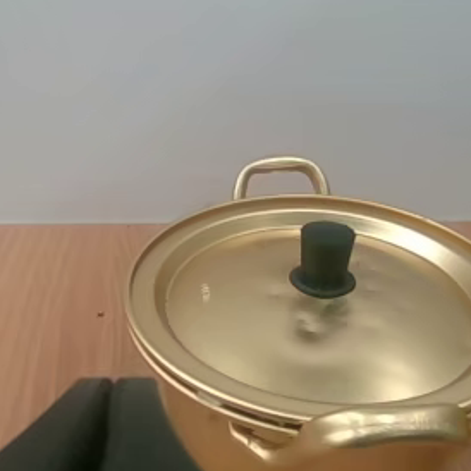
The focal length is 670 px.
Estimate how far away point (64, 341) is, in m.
0.377
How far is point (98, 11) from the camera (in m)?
0.422
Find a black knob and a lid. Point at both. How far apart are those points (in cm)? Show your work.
Black knob: at (322, 274), depth ≈ 27.8 cm
Lid: at (294, 308), depth ≈ 27.3 cm
Offset in the image plane ≈ 1.9 cm
Depth offset = 27.8 - 27.3 = 0.5 cm
Total distance = √(offset in the image plane² + depth offset²) = √(1.9² + 0.5²) = 2.0 cm
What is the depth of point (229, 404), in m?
0.234
